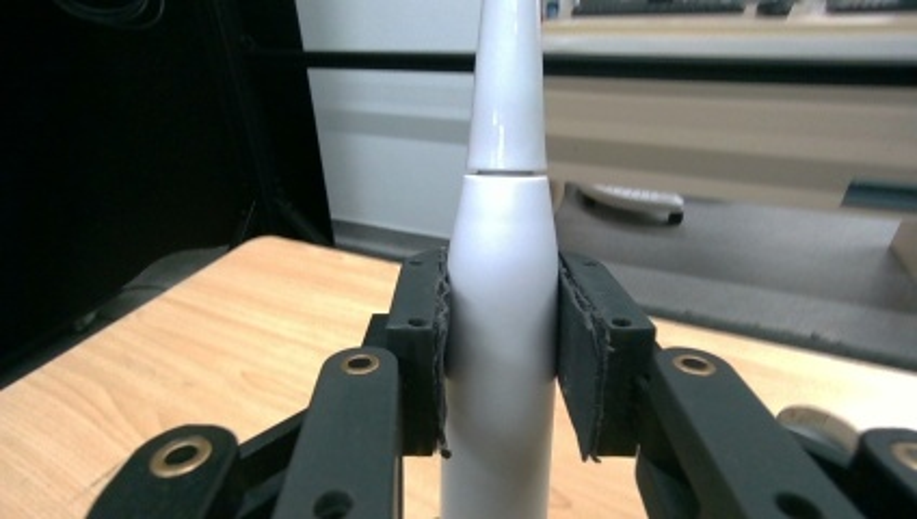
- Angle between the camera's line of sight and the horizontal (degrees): 31
